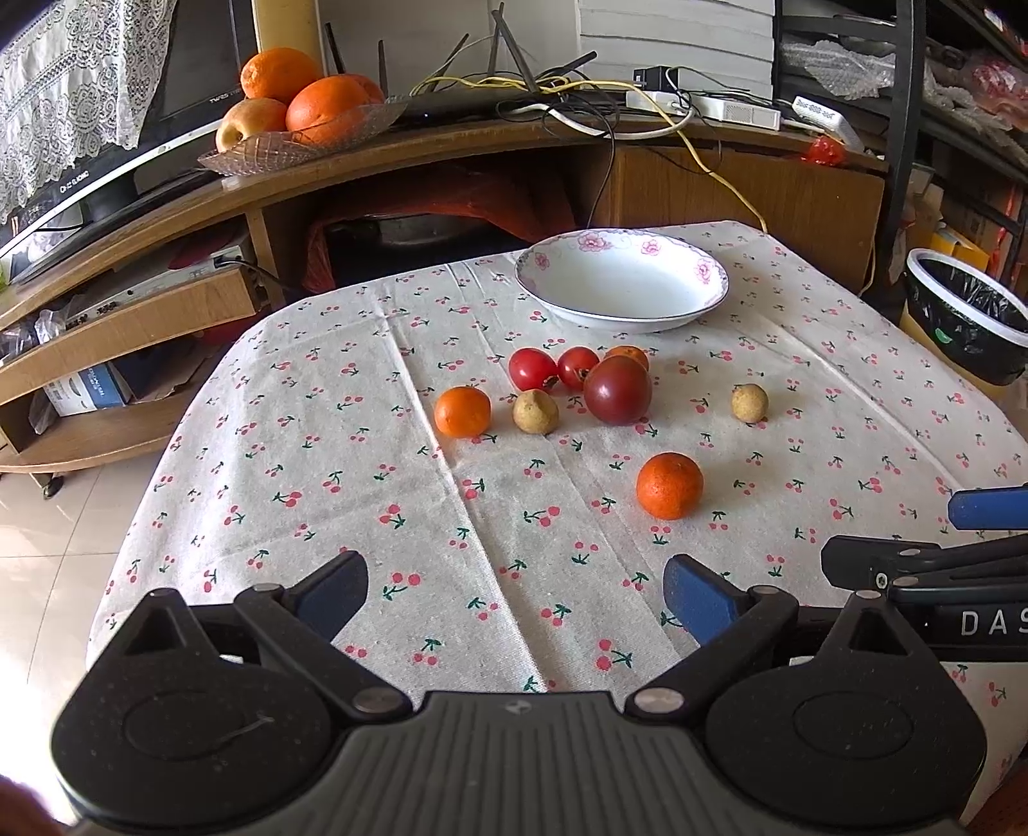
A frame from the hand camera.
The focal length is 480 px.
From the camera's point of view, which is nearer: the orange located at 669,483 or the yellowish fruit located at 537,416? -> I'd say the orange.
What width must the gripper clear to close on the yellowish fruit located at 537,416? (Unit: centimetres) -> 2.6 centimeters, roughly.
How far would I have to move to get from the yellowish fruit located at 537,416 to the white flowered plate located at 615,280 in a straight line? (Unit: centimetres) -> About 21.3 centimeters, straight-line.
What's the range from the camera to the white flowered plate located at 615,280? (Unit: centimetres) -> Maybe 41.6 centimeters.
